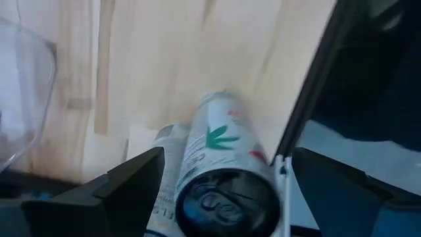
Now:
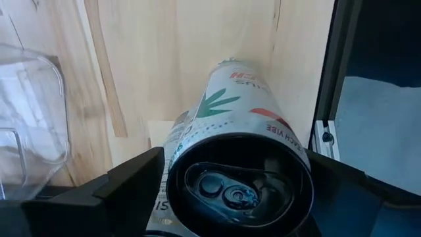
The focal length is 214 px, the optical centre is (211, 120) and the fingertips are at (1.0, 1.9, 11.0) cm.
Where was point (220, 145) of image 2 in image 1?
[225, 174]
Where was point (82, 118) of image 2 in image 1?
[64, 107]
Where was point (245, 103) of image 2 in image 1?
[244, 145]
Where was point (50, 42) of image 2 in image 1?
[53, 29]
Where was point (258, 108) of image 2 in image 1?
[253, 151]
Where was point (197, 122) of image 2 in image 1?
[208, 152]
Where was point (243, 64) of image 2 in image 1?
[235, 101]
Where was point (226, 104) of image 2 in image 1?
[230, 142]
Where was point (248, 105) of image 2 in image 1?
[247, 147]
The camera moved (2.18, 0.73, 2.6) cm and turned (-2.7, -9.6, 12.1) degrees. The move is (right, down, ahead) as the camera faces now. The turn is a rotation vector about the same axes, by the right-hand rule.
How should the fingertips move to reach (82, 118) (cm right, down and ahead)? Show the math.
Same point in image 1: (64, 107)
Lens distortion: small
Corrected for the turn = (64, 107) rotated by (2.7, 9.6, -12.1) degrees = (111, 123)
Disparity in x = 111 - 82 = 29 px
Pixels from centre = 111 - 211 = -100 px
Depth = (focal length * move right - pixels from centre * move ahead) / disparity = (214 * 2.18 - (-100) * 2.6) / 29 = (466.52 - (-260)) / 29 = 726.52 / 29 = 25.1 cm
Right of the camera: about -15.3 cm
Down from the camera: about -0.1 cm
From the fingertips = (right, down, depth) - fingertips = (-15.3, -0.1, 25.1) - (1.0, 1.9, 11.0) = (-16.3, -2.0, 14.1) cm
If I closed now, would that point be between the fingertips? no
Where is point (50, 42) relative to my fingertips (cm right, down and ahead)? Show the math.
Same point in image 1: (53, 29)
Lens distortion: small
Corrected for the turn = (53, 29) rotated by (2.7, 9.6, -12.1) degrees = (86, 56)
Disparity in x = 86 - 50 = 36 px
Pixels from centre = 86 - 211 = -125 px
Depth = (focal length * move right - pixels from centre * move ahead) / disparity = (214 * 2.18 - (-125) * 2.6) / 36 = (466.52 - (-325)) / 36 = 791.52 / 36 = 22.0 cm
Right of the camera: about -16.9 cm
Down from the camera: about -8.1 cm
From the fingertips = (right, down, depth) - fingertips = (-16.9, -8.1, 22.0) - (1.0, 1.9, 11.0) = (-17.9, -10.0, 11.0) cm
If I closed now, would that point be between the fingertips? no
